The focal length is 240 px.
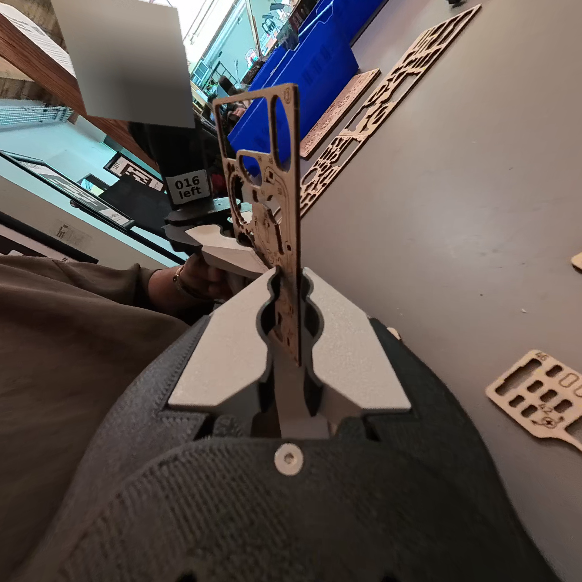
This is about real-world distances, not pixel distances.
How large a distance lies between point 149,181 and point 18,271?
1582 mm

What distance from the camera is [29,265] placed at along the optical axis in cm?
29.7

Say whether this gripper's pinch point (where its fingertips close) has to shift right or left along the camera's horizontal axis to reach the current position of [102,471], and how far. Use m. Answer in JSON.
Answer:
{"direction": "left", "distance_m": 0.040}

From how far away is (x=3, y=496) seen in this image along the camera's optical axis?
0.446 feet

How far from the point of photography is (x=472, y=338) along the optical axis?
0.408ft

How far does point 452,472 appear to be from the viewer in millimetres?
52

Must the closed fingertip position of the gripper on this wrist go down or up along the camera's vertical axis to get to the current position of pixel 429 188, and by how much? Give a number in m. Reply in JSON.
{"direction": "up", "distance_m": 0.067}

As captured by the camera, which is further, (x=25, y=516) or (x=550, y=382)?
(x=25, y=516)

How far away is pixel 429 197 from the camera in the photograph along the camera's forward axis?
0.190 meters

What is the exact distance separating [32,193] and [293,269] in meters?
4.471

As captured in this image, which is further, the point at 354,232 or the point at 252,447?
the point at 354,232

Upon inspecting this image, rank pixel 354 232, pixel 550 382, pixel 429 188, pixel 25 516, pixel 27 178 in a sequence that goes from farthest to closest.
pixel 27 178 → pixel 354 232 → pixel 429 188 → pixel 25 516 → pixel 550 382

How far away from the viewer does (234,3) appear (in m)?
4.214

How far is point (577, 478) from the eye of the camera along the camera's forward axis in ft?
0.272

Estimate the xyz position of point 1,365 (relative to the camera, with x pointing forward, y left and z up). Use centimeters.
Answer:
(18.4, 21.8, -5.6)

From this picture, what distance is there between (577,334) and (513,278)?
0.116ft

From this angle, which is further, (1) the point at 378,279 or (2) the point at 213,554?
(1) the point at 378,279

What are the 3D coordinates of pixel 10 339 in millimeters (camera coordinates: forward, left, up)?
(204, 234, -40)

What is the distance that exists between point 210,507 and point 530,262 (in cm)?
16.5

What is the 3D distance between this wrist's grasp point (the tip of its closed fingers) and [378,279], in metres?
0.075

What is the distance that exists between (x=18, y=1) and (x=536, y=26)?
5.905 meters

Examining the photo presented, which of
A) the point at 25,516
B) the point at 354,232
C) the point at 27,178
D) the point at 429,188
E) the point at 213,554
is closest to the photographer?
the point at 213,554

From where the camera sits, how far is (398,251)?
0.186 m

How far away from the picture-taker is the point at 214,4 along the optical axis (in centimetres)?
428.1

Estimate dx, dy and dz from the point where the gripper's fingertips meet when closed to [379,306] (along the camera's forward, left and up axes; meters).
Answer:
(0.022, -0.063, -0.025)

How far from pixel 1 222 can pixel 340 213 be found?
0.772 metres

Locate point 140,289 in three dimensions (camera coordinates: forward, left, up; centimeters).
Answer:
(40.0, 24.7, 0.3)
